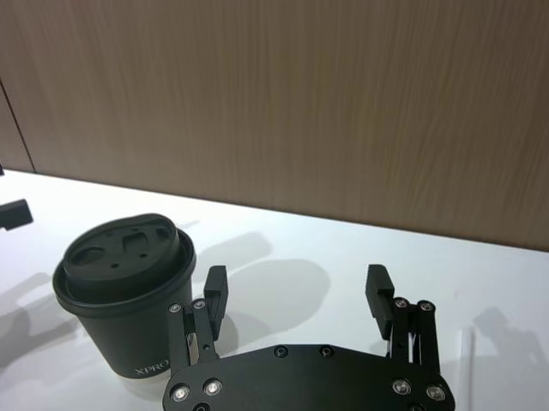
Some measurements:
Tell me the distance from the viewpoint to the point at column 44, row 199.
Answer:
Around 509 millimetres.
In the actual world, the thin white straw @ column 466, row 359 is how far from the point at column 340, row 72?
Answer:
Around 294 millimetres.
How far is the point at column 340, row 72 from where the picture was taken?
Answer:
Around 360 millimetres.
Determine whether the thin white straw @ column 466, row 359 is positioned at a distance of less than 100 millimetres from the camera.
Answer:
No.
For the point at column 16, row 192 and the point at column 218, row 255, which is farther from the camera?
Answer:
The point at column 16, row 192.
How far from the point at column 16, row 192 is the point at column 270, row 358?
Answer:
Around 587 millimetres.
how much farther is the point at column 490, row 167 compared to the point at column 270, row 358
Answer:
Around 242 millimetres.
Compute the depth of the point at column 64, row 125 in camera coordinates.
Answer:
Around 523 millimetres.
